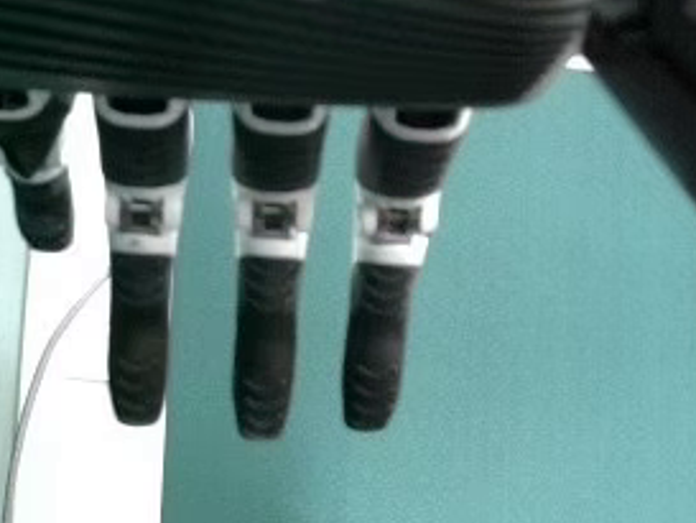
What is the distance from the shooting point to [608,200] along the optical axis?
0.872m

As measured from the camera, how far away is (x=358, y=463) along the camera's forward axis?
77.0 cm

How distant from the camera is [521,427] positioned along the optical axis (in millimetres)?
809

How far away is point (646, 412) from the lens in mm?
844

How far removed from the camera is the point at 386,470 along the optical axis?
77.4cm

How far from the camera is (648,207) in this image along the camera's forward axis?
88.2 cm

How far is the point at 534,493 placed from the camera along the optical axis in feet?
2.631

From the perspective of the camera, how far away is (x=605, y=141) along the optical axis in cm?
88.1

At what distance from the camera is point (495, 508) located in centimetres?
79.1
